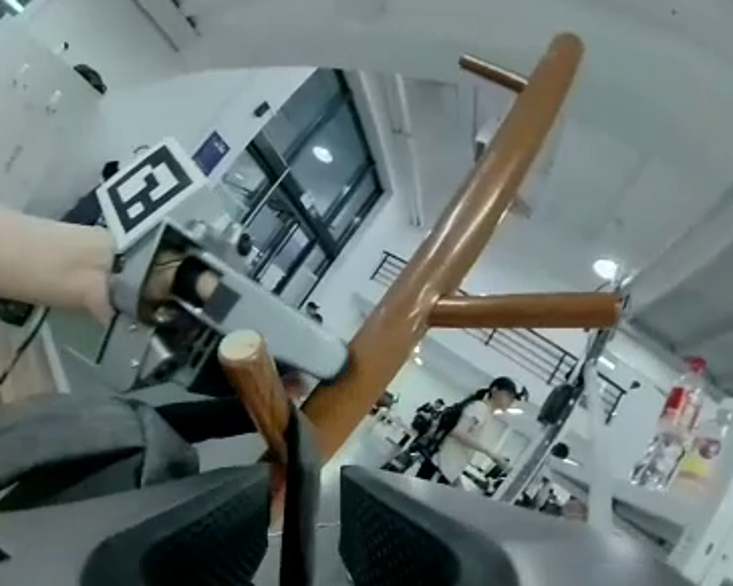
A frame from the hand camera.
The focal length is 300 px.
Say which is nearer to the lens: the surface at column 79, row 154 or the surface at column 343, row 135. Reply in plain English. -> The surface at column 79, row 154 is closer to the camera.
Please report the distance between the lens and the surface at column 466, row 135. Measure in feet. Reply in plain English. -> Its depth is about 14.5 ft.
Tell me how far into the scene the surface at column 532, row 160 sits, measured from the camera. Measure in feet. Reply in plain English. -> Somewhere near 0.6 ft.
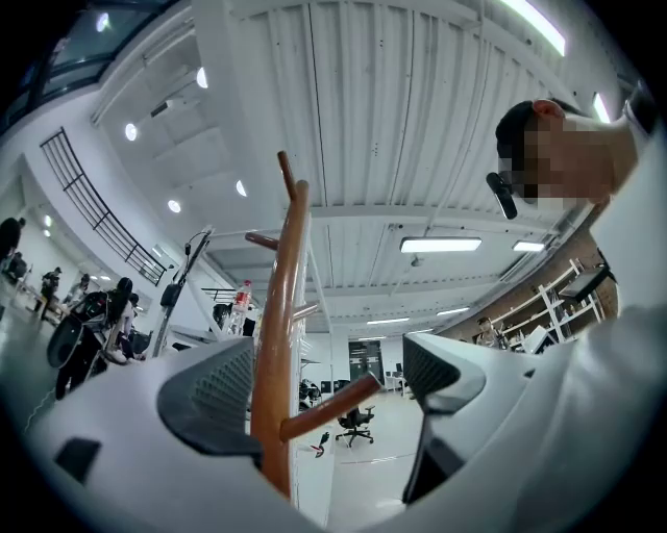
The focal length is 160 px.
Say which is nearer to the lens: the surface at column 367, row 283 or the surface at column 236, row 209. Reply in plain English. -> The surface at column 236, row 209 is closer to the camera.
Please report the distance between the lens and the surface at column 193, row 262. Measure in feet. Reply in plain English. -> Its depth is about 2.0 ft.
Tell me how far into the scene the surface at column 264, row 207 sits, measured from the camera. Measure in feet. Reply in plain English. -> Somewhere near 5.5 ft.
